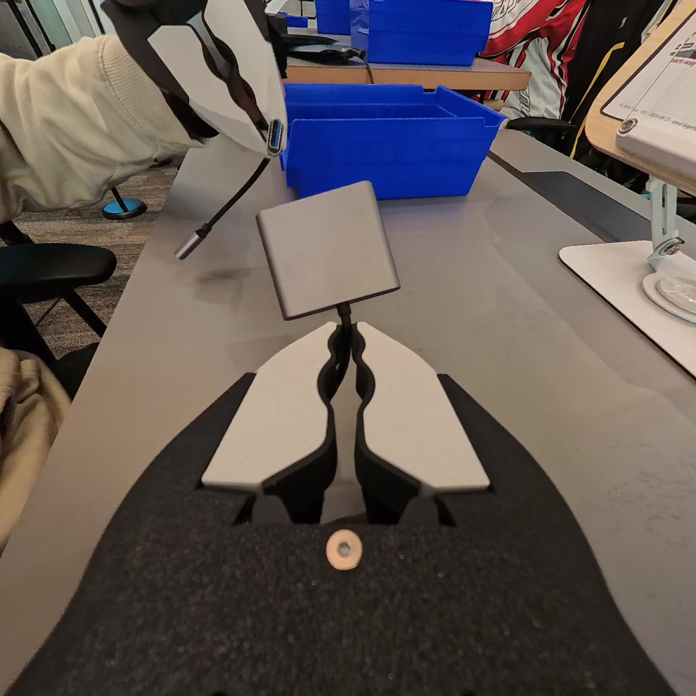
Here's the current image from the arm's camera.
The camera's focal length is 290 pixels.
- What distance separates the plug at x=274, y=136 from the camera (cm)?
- 18.7 centimetres.
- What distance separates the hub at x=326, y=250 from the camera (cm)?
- 13.6 centimetres.
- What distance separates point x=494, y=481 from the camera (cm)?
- 6.4 centimetres.
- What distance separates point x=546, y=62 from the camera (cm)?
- 93.9 centimetres.
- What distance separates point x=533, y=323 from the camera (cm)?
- 28.2 centimetres.
